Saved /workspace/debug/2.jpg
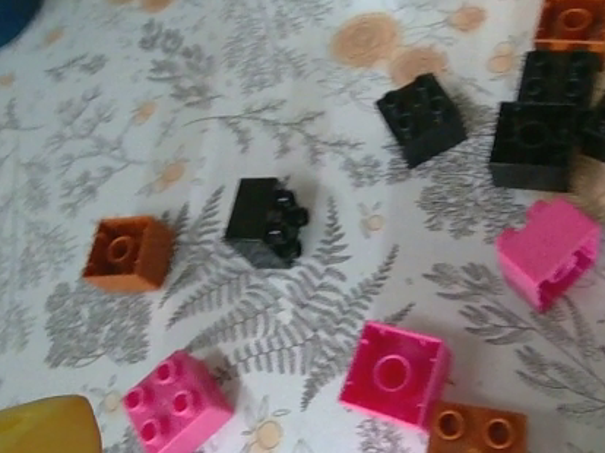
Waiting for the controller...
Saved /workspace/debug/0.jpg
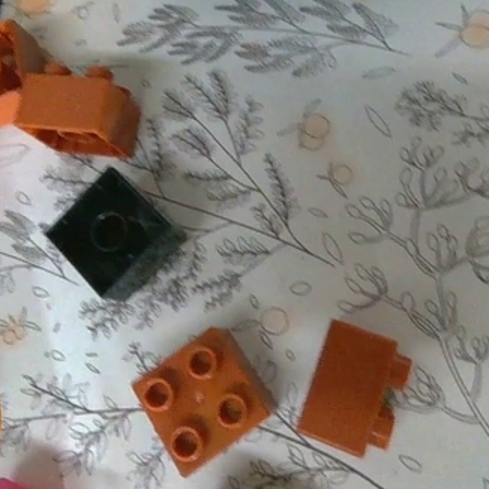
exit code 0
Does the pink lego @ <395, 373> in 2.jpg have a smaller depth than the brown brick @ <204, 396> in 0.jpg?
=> No
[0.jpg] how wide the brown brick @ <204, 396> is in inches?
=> 1.3 inches
